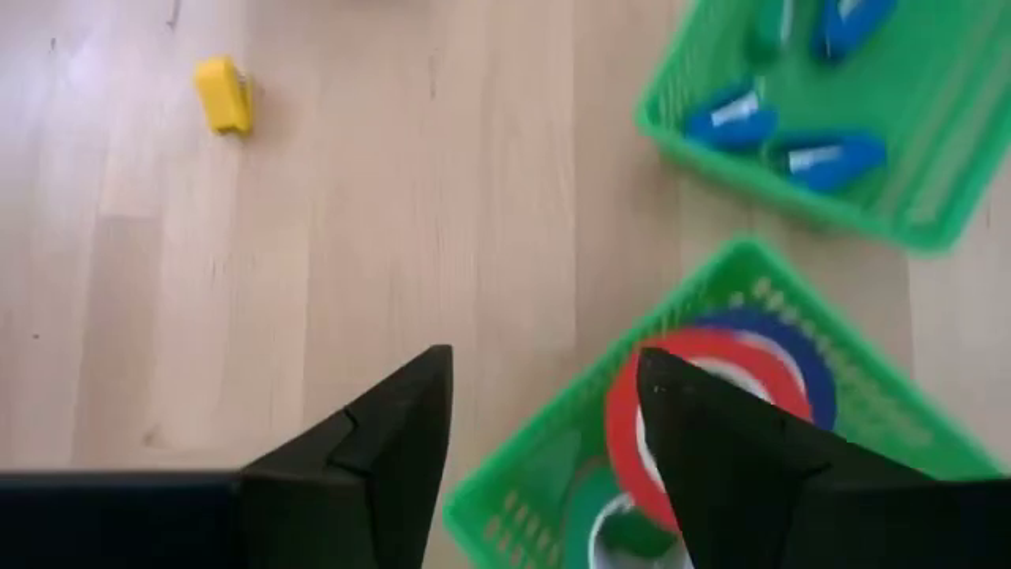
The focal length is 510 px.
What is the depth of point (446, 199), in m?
0.259
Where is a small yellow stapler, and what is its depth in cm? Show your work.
Location: (223, 87)
Endpoints: (213, 59), (237, 131)
Size in pixels = sqrt((237 - 213)^2 + (131 - 59)^2) = 76 px
Physical size ≈ 3.9 cm
Distance from the camera = focal length * physical size / size in pixels = 510 * 3.9 / 76 = 26.2 cm
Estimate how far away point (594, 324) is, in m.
0.238
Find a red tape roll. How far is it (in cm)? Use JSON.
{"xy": [711, 348], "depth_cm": 15.8}
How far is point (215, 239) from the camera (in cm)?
28.3
